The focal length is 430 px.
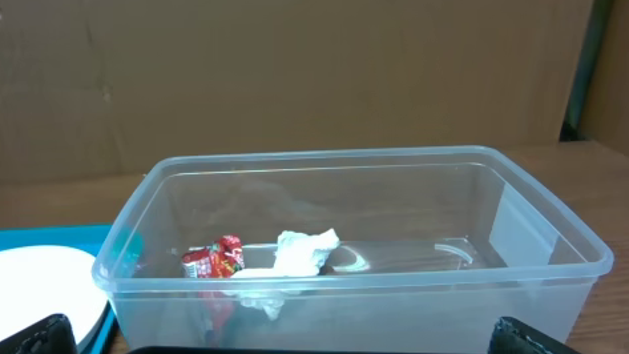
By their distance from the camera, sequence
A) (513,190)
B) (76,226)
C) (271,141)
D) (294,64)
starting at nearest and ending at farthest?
(513,190), (76,226), (294,64), (271,141)

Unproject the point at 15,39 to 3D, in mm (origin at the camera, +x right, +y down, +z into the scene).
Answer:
(-364, -168, 495)

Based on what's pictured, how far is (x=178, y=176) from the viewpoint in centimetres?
38.7

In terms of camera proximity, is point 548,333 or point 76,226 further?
point 76,226

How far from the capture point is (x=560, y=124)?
0.644 metres

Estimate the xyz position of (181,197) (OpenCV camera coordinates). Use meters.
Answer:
(-0.125, 0.019, 0.395)

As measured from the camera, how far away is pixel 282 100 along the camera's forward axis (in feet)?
1.890

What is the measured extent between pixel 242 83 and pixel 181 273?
0.903 feet

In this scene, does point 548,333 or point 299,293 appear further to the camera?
point 548,333

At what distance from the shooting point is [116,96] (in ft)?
1.780

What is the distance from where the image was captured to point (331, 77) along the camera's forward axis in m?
0.571

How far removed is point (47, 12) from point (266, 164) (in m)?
0.341

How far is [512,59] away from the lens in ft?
1.945

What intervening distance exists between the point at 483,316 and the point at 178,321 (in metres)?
0.183

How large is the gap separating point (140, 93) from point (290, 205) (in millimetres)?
275

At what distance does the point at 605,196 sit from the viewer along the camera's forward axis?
19.66 inches

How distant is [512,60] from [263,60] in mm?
330

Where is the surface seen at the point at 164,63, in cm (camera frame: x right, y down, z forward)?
(-19.0, -14.4, 53.3)

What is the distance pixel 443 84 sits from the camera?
596mm

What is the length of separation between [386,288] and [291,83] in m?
0.380

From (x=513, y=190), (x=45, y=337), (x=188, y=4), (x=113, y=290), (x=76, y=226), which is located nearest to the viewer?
(x=45, y=337)

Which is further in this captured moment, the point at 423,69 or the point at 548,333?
the point at 423,69

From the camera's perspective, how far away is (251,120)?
22.94 inches
